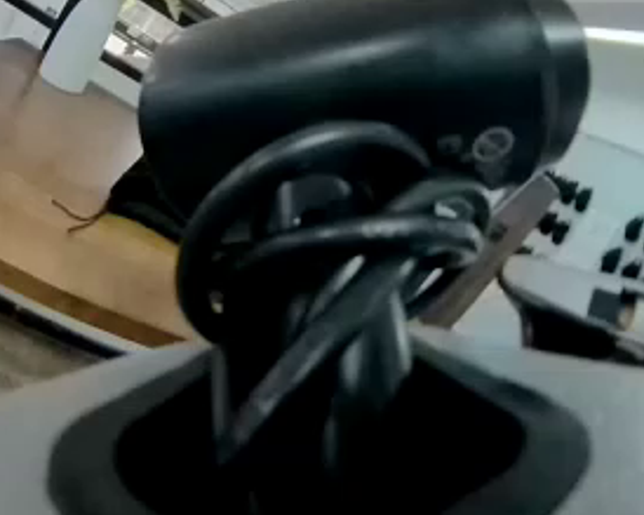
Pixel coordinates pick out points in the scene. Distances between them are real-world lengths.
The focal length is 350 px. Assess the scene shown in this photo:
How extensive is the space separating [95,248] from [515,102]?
1.282 feet

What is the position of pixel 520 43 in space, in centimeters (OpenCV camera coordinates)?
(5.4, -5.3, 7.5)

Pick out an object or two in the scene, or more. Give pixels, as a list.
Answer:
- black cord (323, 255)

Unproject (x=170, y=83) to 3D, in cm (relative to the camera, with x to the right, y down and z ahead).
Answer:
(-4.3, -4.7, 8.6)

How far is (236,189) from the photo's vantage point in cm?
8.3

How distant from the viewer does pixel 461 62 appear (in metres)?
0.078

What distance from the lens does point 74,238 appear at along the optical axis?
32.6cm

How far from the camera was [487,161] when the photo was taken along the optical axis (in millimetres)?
95

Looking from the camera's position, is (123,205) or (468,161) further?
(123,205)

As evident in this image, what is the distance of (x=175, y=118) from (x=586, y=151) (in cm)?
435.1

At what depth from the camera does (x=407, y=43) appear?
7.8cm

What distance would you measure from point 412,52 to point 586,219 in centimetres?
405.1

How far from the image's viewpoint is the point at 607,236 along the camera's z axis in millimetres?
2997

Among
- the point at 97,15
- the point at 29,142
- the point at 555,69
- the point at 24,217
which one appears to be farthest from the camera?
the point at 97,15

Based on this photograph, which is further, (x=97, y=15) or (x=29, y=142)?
(x=97, y=15)

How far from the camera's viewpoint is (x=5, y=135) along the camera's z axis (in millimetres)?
336

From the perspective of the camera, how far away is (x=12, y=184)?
303mm

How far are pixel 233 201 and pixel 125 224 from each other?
0.388 metres
